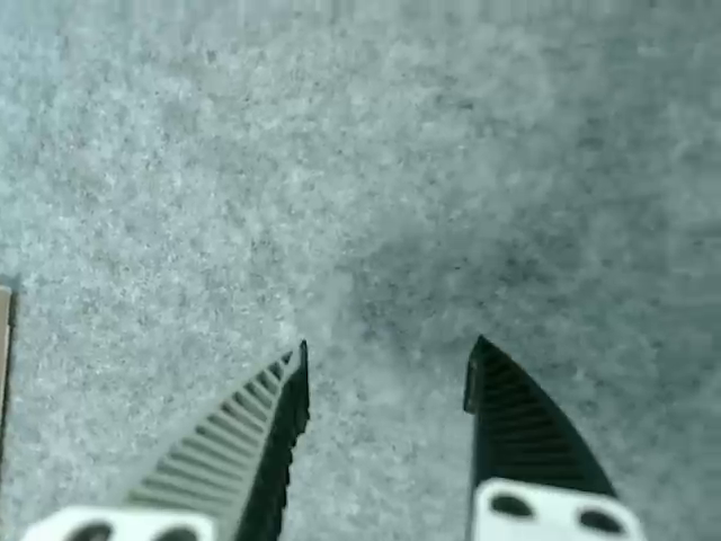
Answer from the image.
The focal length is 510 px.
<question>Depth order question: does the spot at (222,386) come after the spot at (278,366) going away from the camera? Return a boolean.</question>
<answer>true</answer>
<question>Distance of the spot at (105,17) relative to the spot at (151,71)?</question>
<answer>Just about 2.4 cm.</answer>
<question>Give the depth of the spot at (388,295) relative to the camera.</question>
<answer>15.2 cm, roughly.</answer>
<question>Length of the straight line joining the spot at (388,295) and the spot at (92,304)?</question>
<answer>Around 10.1 cm.</answer>
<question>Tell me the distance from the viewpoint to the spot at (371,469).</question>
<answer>Maybe 16.0 cm.</answer>
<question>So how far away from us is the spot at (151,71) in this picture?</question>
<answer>Depth: 16.1 cm.</answer>
